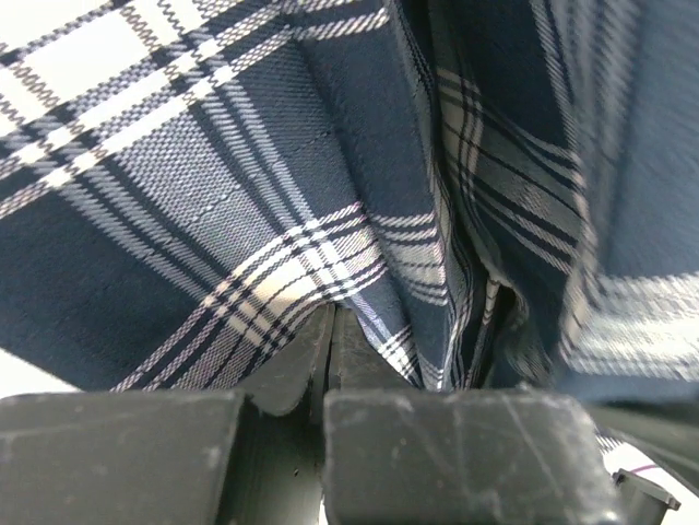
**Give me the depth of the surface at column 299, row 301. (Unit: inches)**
Approximately 5.4 inches.

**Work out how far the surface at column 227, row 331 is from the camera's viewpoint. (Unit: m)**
I'd say 0.124 metres.

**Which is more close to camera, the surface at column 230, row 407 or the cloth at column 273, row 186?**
The surface at column 230, row 407.

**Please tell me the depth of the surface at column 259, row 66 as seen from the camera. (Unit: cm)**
About 9.6 centimetres.

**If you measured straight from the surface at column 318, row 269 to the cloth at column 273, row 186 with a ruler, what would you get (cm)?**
I get 3.2 centimetres.

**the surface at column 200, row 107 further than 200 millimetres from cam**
no

